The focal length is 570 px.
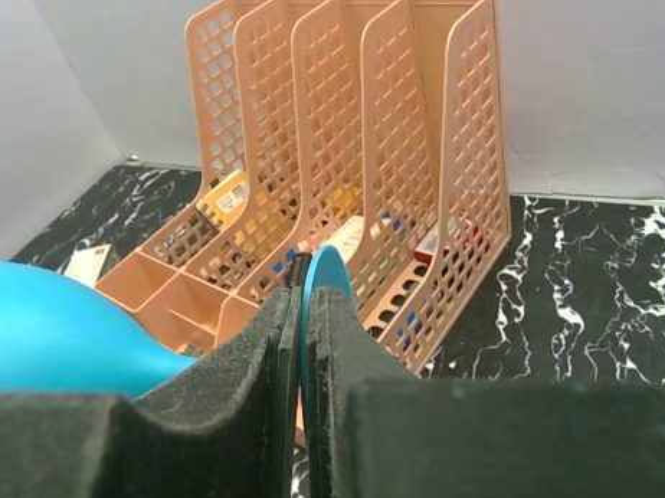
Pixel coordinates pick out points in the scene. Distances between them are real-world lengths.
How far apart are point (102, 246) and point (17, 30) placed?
1.261ft

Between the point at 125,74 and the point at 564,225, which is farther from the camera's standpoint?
the point at 125,74

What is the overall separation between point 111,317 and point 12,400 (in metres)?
0.156

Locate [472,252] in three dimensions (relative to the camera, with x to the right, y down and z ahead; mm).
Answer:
(139, 3, 561)

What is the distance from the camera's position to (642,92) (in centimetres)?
57.3

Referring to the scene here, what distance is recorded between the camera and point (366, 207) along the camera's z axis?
0.533m

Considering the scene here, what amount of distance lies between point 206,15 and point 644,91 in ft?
1.550

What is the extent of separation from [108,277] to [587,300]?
490 mm

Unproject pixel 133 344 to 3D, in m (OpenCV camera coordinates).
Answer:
(-0.061, 0.029, 0.175)

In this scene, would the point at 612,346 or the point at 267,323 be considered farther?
the point at 612,346

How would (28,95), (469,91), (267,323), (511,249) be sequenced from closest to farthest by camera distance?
(267,323), (469,91), (511,249), (28,95)

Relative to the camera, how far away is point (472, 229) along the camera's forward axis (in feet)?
1.785

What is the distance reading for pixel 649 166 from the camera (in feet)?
2.034

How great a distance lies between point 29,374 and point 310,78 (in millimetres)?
440

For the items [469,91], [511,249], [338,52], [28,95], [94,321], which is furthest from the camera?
[28,95]

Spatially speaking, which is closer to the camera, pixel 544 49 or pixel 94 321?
pixel 94 321

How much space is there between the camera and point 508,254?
0.611 meters

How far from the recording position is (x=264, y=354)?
96 millimetres

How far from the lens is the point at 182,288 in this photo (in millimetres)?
586

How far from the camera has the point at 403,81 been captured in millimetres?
529

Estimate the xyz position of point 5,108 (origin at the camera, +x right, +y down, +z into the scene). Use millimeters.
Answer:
(-499, -213, 851)

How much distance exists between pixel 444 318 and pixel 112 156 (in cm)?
74.0

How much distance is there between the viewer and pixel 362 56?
0.471 metres
